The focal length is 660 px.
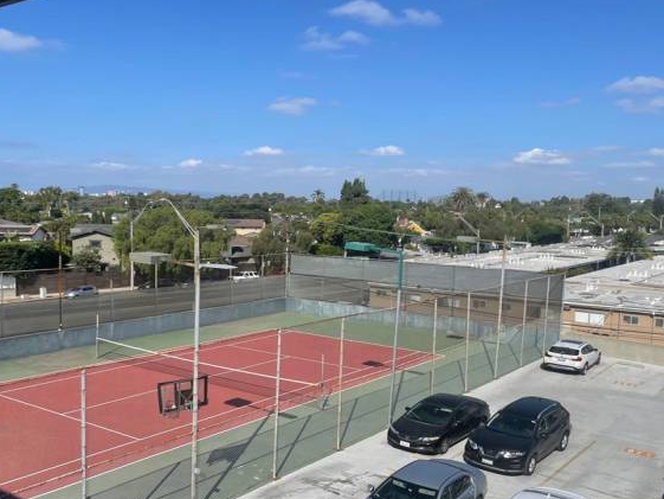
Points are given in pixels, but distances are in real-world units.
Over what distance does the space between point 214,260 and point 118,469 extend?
39046mm

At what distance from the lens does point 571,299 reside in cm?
3536

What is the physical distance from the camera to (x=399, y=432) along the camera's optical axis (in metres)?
17.0

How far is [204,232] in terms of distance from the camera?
56.0 m

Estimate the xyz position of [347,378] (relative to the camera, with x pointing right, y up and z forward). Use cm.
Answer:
(62, -540, 2748)

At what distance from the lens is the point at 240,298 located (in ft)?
141

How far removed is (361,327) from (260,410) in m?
17.7

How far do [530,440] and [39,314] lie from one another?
82.7ft

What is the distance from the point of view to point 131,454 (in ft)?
58.1

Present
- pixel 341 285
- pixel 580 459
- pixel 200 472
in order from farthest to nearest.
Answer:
pixel 341 285 > pixel 580 459 > pixel 200 472

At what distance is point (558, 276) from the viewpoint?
31.1m

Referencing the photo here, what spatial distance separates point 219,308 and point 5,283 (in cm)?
1773

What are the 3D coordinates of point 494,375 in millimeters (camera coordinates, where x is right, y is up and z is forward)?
(6208, -4826, 25580)

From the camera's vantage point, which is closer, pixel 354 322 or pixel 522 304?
pixel 522 304

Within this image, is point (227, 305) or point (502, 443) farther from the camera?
point (227, 305)

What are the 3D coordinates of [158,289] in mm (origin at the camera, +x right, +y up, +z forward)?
(-10170, -2351, 37749)

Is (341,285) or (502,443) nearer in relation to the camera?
(502,443)

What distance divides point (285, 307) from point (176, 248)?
1259cm

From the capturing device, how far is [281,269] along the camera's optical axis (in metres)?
66.2

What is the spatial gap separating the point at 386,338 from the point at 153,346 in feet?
42.5

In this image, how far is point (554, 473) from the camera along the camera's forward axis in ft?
52.5

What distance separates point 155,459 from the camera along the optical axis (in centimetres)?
1734

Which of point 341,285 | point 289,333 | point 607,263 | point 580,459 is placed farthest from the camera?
point 607,263
